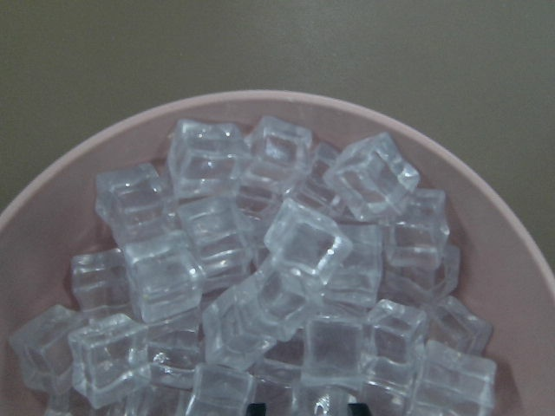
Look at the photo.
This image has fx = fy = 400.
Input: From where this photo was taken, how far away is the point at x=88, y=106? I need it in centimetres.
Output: 24.0 cm
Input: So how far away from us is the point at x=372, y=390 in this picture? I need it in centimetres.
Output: 15.4 cm
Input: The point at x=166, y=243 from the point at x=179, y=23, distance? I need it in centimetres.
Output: 16.7 cm
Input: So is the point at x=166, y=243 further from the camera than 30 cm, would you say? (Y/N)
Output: N
